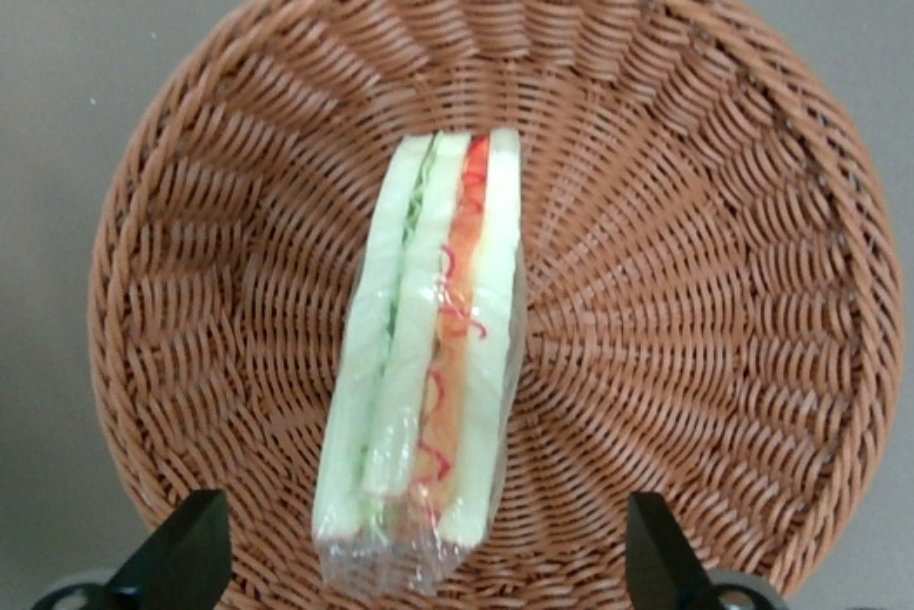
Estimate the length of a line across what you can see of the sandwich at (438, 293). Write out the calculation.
Real size ≈ 14.5 cm
Opposite edges: (394, 591), (462, 132)
Size in pixels = sqrt((462 - 394)^2 + (591 - 132)^2) = 464 px
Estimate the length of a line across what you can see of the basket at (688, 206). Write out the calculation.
Real size ≈ 29.0 cm
Opposite edges: (91, 309), (902, 309)
Size in pixels = 902 - 91 = 811 px
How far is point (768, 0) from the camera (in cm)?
27.7
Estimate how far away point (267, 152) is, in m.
0.269
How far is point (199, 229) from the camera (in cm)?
26.5
